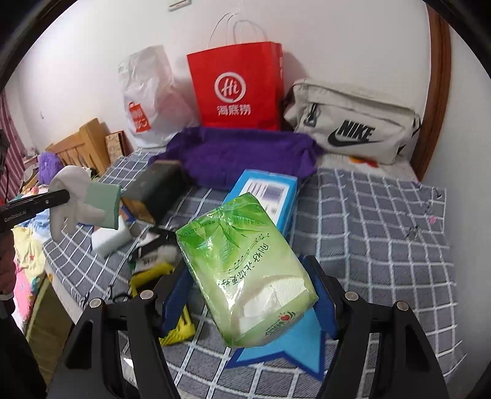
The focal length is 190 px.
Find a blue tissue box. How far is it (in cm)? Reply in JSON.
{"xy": [275, 191], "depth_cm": 26.4}
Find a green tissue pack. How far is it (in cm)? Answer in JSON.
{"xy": [256, 288], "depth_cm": 8.6}
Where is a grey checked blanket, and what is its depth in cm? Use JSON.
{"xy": [374, 233], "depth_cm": 25.6}
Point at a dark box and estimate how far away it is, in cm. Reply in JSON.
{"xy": [150, 195], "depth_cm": 29.0}
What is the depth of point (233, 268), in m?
0.093
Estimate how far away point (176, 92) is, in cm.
46.4
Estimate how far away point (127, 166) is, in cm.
48.6
